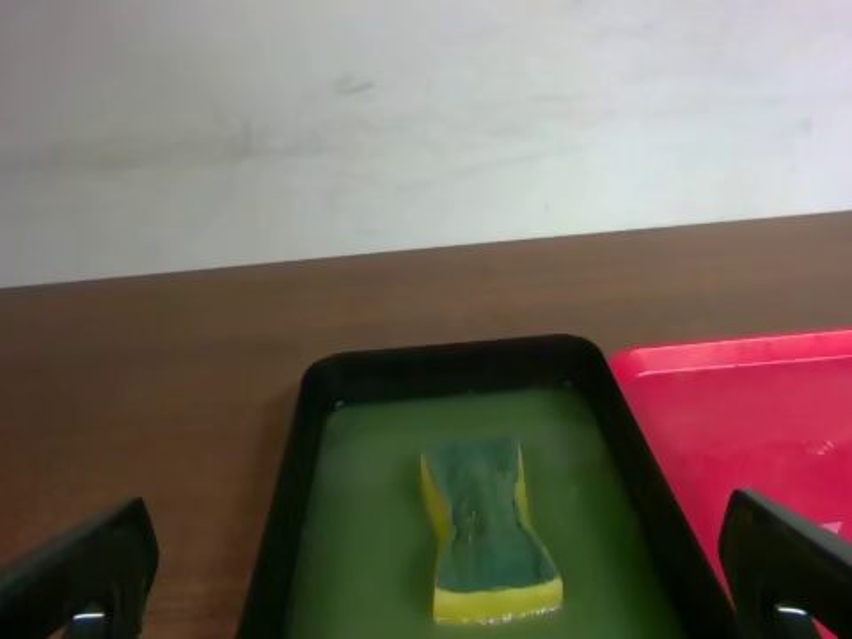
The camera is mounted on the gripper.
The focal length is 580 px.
(1) With depth held fixed, what translation aligns the gripper with the sponge?
Solution: Roughly 23 mm to the right and 130 mm down.
(2) How far does the hand have to reach forward to get level with the sponge?
Solution: 93 mm forward.
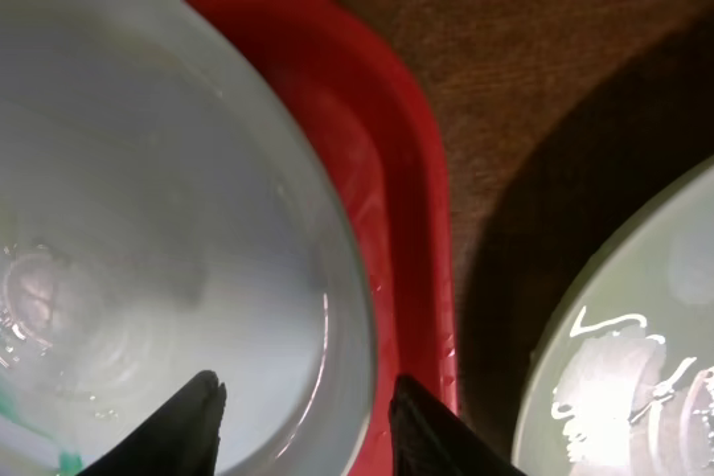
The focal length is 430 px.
(3) With depth held fixed, what translation aligns the gripper with the red tray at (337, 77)?
Solution: Roughly 8 mm to the right and 63 mm up.
(4) How far does the hand have to reach forward to get level with the red tray?
Solution: 39 mm forward.
